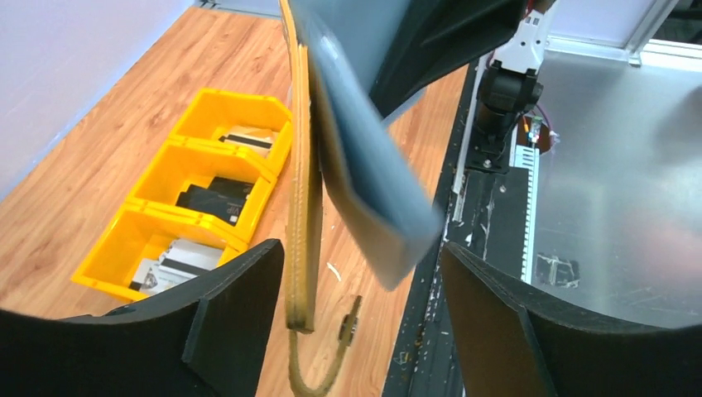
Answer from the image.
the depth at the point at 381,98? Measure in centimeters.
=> 14.7
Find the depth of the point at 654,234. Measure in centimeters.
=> 52.4
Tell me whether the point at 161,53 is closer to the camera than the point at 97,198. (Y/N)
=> N
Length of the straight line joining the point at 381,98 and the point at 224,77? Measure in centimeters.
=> 70.3
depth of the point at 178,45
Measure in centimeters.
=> 81.3
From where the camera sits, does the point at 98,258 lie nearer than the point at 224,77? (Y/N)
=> Y
